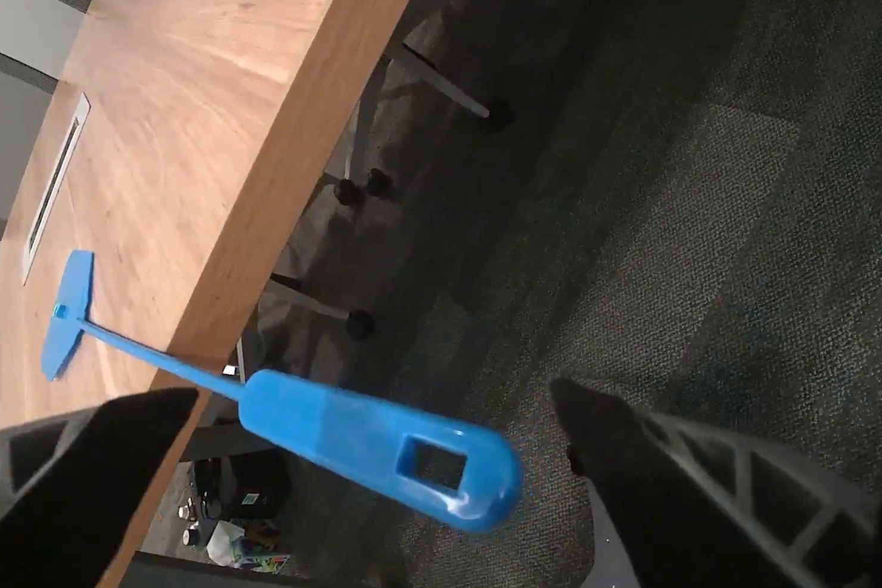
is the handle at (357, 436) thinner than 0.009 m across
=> nope
